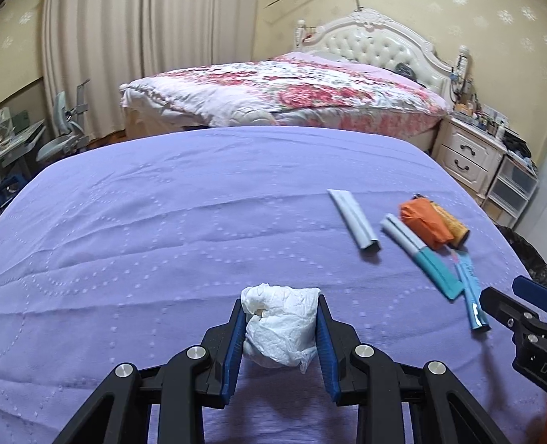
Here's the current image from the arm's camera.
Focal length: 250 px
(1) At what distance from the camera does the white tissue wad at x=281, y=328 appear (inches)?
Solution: Approx. 4 inches.
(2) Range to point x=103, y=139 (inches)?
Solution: Approx. 84 inches.
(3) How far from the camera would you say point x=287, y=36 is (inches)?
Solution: Approx. 96 inches.
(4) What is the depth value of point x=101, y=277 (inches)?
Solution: Approx. 6 inches.
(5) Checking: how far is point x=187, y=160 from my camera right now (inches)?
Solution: Approx. 12 inches.
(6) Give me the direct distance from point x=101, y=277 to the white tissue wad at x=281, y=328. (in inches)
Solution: Approx. 6 inches.
